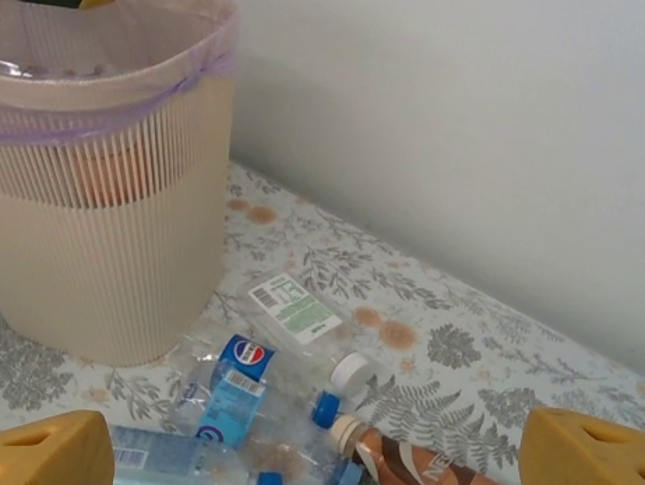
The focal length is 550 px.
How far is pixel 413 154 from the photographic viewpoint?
0.709 meters

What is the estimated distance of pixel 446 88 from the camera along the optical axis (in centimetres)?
64.0

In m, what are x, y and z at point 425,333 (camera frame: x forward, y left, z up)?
(0.607, -0.112, -0.099)

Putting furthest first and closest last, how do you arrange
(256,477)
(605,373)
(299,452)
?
(605,373)
(299,452)
(256,477)

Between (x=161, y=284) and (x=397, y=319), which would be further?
(x=397, y=319)

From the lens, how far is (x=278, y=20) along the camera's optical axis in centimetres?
75.2

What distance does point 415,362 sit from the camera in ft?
1.882

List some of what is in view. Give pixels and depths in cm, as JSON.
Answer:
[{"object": "ribbed beige bin", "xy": [76, 239], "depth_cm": 43.7}]

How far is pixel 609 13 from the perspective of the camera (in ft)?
1.652

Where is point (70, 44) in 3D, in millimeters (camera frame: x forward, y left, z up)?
(581, 271, 213)

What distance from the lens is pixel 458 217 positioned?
0.708 metres

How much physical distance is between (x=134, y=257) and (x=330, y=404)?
0.699 feet

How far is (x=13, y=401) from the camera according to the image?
494 millimetres

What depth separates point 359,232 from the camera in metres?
0.743

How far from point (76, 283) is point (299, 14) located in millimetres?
461

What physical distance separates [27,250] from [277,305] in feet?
0.774

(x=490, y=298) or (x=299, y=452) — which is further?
(x=490, y=298)

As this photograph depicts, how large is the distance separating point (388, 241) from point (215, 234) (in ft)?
1.007
